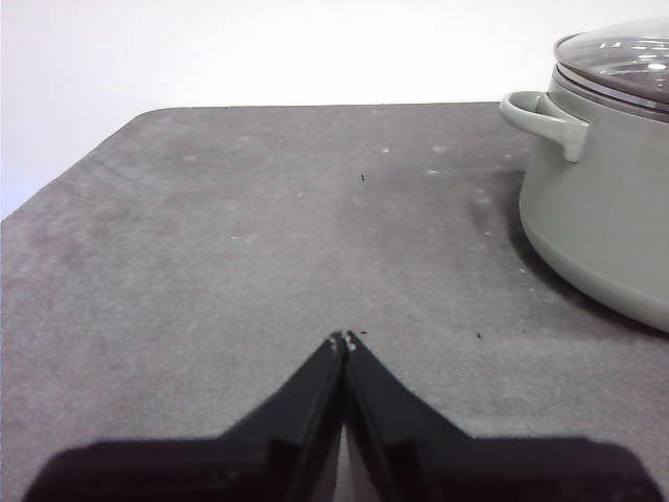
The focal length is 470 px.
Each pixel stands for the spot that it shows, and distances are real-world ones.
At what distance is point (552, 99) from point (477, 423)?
21.7 centimetres

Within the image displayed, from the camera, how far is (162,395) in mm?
276

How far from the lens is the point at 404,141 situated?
611 millimetres

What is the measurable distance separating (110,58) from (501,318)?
0.71 metres

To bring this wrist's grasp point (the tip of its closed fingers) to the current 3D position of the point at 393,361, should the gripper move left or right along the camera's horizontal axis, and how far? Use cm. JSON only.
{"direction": "right", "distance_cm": 3.2}

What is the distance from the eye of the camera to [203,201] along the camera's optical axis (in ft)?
1.60

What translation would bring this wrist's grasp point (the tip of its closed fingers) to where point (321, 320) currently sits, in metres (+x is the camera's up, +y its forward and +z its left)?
(-0.021, 0.194, 0.014)

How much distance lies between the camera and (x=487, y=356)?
0.963ft

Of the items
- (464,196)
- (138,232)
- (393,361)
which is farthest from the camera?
(464,196)

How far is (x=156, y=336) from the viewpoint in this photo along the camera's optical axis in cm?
31.9

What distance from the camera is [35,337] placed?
12.68 inches

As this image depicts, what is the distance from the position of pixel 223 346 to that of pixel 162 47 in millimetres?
593

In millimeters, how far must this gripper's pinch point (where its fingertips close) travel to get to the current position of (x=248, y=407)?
157

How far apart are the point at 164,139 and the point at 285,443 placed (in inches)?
26.01

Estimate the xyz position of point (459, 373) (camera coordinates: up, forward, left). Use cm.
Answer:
(-7.3, 28.2, -7.0)

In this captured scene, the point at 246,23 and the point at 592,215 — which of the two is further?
the point at 246,23

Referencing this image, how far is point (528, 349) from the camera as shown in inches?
11.67

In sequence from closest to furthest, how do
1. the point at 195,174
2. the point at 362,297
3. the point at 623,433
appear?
the point at 623,433 < the point at 362,297 < the point at 195,174

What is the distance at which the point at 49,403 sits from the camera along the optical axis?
0.902ft

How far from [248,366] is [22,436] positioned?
12.4cm

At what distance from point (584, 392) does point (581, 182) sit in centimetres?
12.7

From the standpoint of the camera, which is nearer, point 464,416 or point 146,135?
point 464,416

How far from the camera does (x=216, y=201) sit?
0.49 metres

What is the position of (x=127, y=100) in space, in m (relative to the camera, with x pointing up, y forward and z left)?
(0.243, 0.769, 0.346)

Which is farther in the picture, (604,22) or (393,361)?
(604,22)

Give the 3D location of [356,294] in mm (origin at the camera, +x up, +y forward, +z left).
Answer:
(-32, 349, -11)

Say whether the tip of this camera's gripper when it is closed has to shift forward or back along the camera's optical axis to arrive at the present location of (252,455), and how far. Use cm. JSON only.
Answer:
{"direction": "back", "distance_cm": 7.8}
